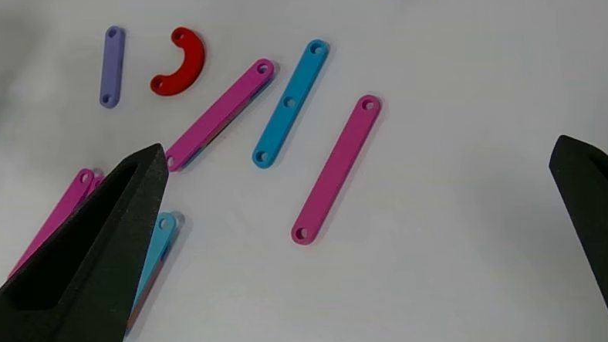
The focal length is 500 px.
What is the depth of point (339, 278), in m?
0.37
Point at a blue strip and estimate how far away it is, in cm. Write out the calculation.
Position in the image: (315, 53)
Endpoints: (258, 167), (322, 41)
Size in the image = √((322 − 258)² + (167 − 41)²) = 141 px
Actual size ≈ 12.0 cm
Depth = focal length × actual size / size in the image = 500 × 12.0 / 141 = 42.6 cm
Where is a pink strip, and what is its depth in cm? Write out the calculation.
Position in the image: (366, 111)
Endpoints: (298, 243), (374, 97)
Size in the image = √((374 − 298)² + (243 − 97)²) = 165 px
Actual size ≈ 13.0 cm
Depth = focal length × actual size / size in the image = 500 × 13.0 / 165 = 39.4 cm
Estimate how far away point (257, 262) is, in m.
0.40
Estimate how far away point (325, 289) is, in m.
0.38
